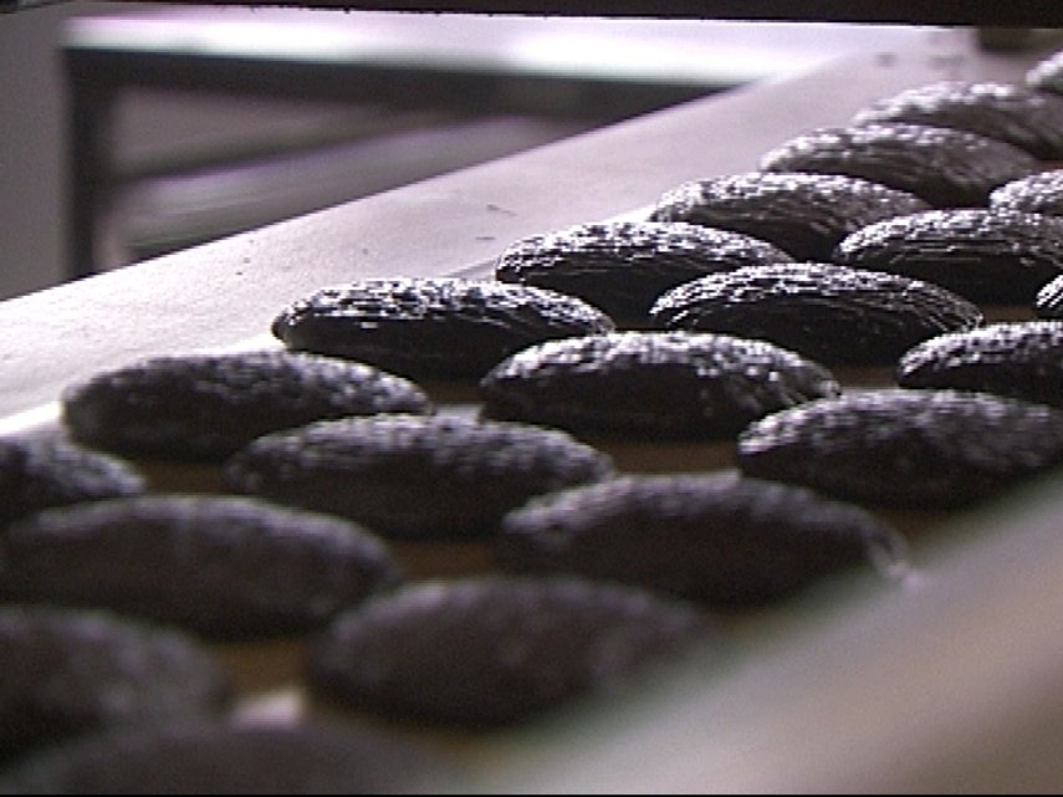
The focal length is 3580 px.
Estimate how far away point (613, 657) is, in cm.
53.9
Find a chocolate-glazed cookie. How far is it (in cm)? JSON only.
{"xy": [699, 536], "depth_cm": 58.7}
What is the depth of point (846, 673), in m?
0.533
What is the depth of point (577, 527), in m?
0.592
